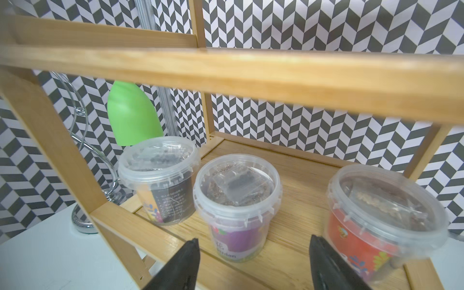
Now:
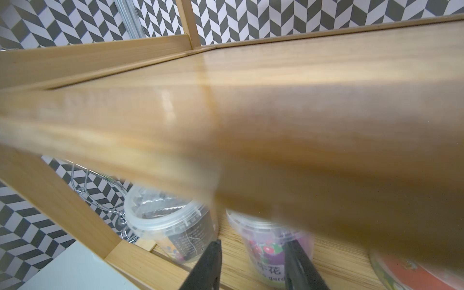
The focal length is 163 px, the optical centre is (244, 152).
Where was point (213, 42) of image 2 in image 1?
[219, 47]
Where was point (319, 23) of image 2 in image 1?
[312, 46]
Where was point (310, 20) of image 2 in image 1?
[305, 42]
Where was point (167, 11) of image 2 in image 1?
[181, 14]
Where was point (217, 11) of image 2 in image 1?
[226, 22]
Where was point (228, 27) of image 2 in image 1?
[234, 37]
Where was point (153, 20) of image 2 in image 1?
[166, 19]
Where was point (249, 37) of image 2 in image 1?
[251, 48]
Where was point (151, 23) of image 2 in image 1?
[165, 22]
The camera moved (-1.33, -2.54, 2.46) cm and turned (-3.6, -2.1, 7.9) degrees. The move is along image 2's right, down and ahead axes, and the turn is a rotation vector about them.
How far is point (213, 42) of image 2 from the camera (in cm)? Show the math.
Same point in image 1: (219, 47)
Lens distortion: small, but non-square pixels can throw off triangulation
Estimated depth ≈ 40.9 cm
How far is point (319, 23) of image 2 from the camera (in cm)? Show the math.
Same point in image 1: (312, 46)
Lens distortion: small, but non-square pixels can throw off triangulation
Estimated depth ≈ 31.0 cm
